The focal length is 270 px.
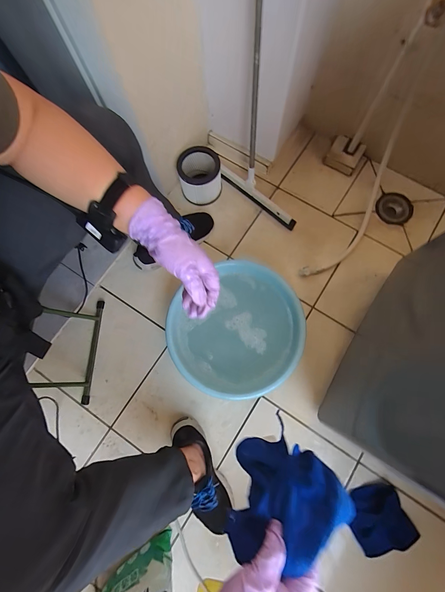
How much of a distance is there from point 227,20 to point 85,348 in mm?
846

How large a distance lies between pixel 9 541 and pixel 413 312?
91.0cm

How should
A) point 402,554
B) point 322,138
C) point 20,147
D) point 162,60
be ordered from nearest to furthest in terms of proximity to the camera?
point 20,147 → point 402,554 → point 162,60 → point 322,138

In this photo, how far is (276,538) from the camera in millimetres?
299

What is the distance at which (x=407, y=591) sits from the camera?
0.64 metres

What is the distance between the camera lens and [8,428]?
0.38m

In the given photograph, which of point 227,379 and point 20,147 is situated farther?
point 227,379

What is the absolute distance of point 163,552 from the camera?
2.124 feet

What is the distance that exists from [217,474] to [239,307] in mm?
440

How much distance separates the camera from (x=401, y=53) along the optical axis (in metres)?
0.63

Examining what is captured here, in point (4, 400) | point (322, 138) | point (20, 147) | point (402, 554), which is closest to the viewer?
point (20, 147)

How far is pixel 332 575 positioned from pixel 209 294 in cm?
77.5

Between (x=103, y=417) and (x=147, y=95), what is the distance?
3.293ft

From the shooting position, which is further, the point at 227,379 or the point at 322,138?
the point at 322,138

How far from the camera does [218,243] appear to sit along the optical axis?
2.879 ft

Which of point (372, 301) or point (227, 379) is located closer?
point (227, 379)

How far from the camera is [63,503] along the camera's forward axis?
359mm

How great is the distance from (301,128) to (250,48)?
42.1 centimetres

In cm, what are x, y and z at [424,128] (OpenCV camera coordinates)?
(59.4, -49.5, 79.6)

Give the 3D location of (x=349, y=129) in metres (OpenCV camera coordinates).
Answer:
(0.407, -0.532, 0.865)

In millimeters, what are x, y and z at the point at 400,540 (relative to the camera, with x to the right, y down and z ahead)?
(426, 588, 650)

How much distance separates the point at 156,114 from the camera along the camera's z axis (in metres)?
0.93

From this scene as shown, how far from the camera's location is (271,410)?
2.473 ft
